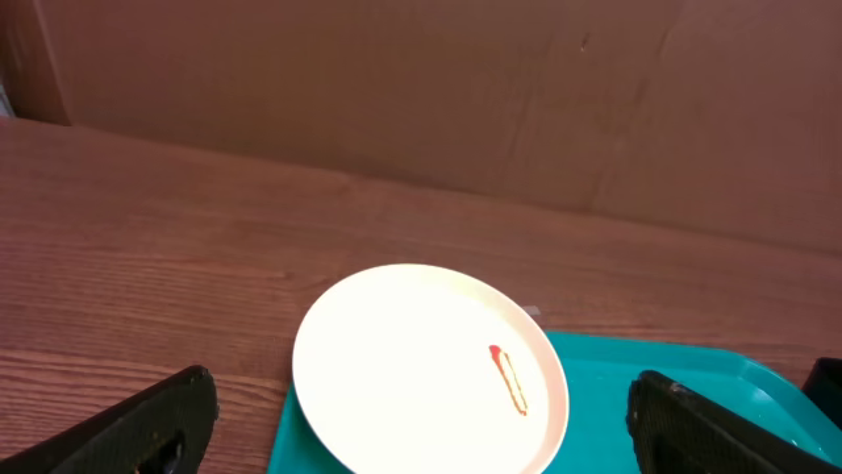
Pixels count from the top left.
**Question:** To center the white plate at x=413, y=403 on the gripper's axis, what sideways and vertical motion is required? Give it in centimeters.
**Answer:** You'd move 0.6 cm left and 14.9 cm down.

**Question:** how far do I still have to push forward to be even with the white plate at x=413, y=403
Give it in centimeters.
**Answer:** The white plate at x=413, y=403: 13.4 cm.

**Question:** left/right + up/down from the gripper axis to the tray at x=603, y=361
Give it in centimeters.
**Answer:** It's 15.3 cm right and 18.1 cm down in the gripper's frame.

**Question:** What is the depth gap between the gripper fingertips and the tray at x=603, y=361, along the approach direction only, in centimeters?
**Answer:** 20.8 cm in the pointing direction.

